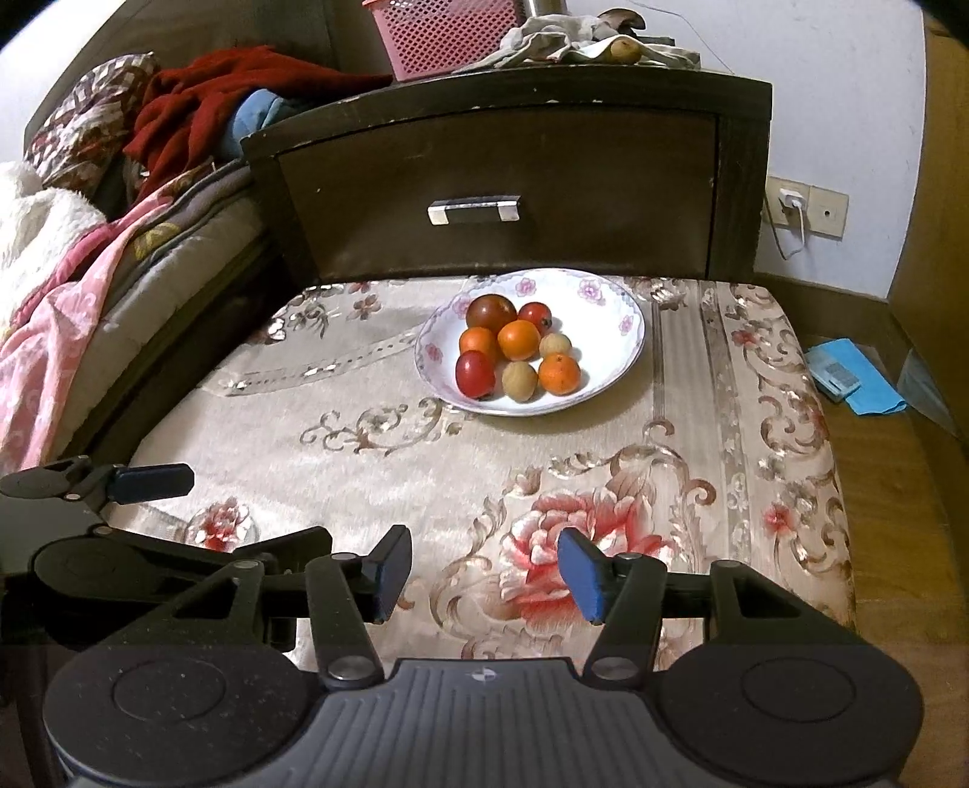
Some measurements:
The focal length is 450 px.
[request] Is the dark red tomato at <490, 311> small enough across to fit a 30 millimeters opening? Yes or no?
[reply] no
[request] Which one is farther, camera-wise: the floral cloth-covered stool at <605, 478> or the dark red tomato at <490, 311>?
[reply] dark red tomato
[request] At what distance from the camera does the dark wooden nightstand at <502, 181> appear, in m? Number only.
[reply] 0.375
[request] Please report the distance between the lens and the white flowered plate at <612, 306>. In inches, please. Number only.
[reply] 13.9
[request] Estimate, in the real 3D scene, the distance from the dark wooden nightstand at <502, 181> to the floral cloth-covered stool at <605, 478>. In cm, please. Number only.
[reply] 28.6
